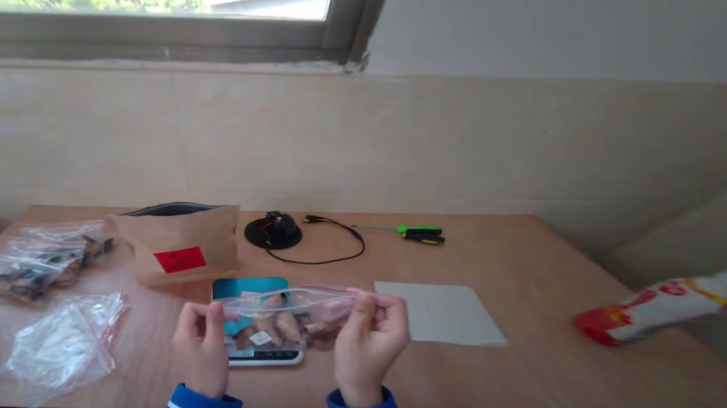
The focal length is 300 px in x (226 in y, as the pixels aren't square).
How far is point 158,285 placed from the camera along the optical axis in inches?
16.38

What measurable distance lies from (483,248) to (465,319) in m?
0.243

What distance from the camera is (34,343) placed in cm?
25.8

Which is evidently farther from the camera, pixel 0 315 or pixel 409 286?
pixel 409 286

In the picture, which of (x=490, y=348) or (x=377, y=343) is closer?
(x=377, y=343)

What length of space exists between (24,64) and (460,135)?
0.757 metres

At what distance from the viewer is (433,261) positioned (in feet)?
2.241

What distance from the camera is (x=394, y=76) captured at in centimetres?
57.1

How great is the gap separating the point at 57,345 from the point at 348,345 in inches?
15.82

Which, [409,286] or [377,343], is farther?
[409,286]

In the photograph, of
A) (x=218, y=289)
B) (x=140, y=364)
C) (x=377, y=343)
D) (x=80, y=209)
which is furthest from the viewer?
(x=80, y=209)

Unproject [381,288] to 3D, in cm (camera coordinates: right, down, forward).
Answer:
(3.1, 20.5, 58.3)

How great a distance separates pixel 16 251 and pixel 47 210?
18.6cm

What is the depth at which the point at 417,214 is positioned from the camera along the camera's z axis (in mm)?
828

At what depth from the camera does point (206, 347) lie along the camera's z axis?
9.56 inches

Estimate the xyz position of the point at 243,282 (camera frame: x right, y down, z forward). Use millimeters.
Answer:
(-191, 174, 465)

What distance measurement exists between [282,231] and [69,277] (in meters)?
0.419

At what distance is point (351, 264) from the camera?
2.017 feet

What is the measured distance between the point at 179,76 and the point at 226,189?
28.8 centimetres

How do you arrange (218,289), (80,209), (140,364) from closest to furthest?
(140,364) < (218,289) < (80,209)

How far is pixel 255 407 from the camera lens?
13.07 inches

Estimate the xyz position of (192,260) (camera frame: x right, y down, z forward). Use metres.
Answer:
(-0.241, 0.108, 0.389)

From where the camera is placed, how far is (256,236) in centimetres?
60.2
